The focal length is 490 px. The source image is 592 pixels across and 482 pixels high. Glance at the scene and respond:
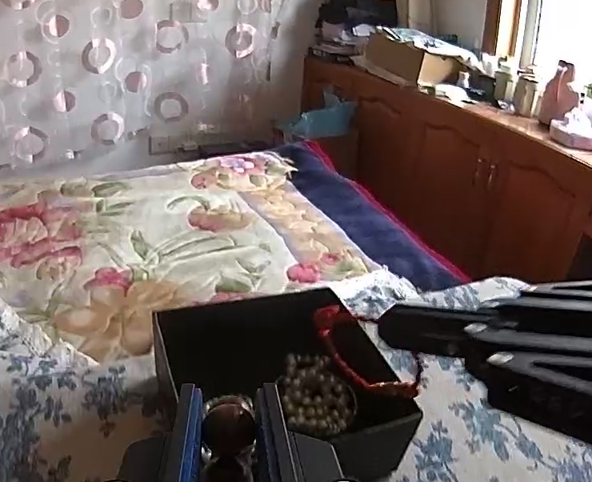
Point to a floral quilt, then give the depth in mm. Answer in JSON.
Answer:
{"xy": [87, 245], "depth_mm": 1003}

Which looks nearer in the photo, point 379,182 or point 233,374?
point 233,374

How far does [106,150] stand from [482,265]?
1.582m

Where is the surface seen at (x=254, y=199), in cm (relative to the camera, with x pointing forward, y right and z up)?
(128.4, -10.7, 10.8)

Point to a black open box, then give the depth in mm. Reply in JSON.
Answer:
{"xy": [383, 437], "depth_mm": 247}

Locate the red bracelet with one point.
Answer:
(359, 365)

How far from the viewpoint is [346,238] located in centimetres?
116.0

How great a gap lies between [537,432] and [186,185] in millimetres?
1148

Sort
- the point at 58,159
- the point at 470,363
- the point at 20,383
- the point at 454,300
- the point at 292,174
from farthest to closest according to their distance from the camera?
1. the point at 58,159
2. the point at 292,174
3. the point at 454,300
4. the point at 20,383
5. the point at 470,363

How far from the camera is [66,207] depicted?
113.7 cm

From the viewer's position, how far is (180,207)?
1.208 m

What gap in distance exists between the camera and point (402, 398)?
27.2 centimetres

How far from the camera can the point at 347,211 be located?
1278 millimetres

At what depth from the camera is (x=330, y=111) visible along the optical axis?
1958 millimetres

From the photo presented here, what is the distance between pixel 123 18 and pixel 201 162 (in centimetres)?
85.2

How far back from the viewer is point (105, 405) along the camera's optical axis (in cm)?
29.6

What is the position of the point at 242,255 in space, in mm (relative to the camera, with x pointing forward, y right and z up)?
(1027, -113, -31)

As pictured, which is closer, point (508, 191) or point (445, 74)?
point (508, 191)

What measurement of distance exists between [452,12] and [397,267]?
1494mm

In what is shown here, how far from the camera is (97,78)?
6.026 feet
